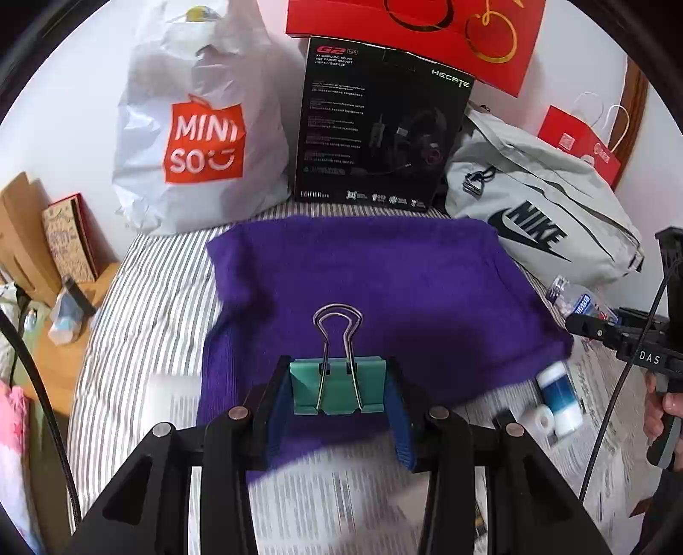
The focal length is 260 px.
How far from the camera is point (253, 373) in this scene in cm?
17.1

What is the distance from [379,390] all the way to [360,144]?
0.296m

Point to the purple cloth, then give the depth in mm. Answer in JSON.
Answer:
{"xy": [384, 273], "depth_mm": 278}

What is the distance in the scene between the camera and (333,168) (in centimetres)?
31.7

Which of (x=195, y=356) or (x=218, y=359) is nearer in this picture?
(x=218, y=359)

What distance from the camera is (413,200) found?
366 millimetres

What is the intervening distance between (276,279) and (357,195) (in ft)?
0.609

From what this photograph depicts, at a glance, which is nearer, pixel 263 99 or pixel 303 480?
pixel 303 480

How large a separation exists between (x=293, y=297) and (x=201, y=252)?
0.433 feet

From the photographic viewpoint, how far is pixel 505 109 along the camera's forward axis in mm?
306

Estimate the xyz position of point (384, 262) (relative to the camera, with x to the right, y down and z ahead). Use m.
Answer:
(0.052, -0.038, 0.288)

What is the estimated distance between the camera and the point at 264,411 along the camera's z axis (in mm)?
76

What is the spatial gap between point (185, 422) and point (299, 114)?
1.141ft

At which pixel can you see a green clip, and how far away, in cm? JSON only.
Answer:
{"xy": [337, 387], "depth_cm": 11.0}

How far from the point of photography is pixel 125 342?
189 mm

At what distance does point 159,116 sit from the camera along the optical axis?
0.555 ft

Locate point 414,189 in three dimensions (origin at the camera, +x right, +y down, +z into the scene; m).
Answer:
(0.112, -0.157, 0.352)

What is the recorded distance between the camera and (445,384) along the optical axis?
0.204 metres

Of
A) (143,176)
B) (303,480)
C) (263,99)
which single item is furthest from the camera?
(143,176)
